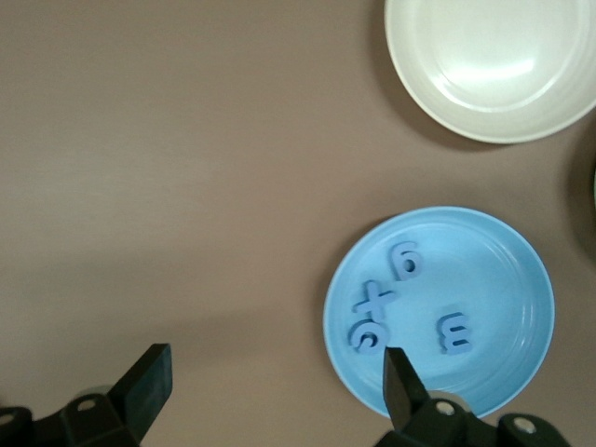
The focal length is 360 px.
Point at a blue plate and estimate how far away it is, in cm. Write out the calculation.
Location: (443, 283)
Edge pixels: (324, 310), (553, 312)
Apparent size = sqrt((553 - 324)**2 + (312 - 310)**2) = 229 px
Physical size ~ 19.5 cm
Depth = focal length * physical size / apparent size = 360 * 19.5 / 229 = 30.7 cm
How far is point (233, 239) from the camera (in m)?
0.329
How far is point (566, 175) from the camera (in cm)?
31.9
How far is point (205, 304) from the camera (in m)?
0.337
